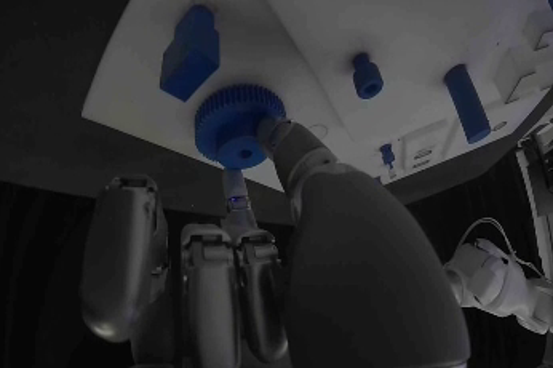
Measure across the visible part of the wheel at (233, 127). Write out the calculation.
Real size ≈ 4.6 cm
Edges: (218, 162), (253, 85)
Size in pixels = √((253 − 218)² + (162 − 85)²) = 85 px
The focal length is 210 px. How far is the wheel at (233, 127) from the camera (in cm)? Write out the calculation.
Depth = focal length × real size / size in pixels = 210 × 4.6 / 85 = 11.4 cm
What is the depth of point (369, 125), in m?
0.15
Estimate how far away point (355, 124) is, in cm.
14.4
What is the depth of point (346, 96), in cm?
11.5
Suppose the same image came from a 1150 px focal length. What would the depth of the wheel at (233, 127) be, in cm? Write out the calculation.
Depth = focal length × real size / size in pixels = 1150 × 4.6 / 85 = 62.2 cm
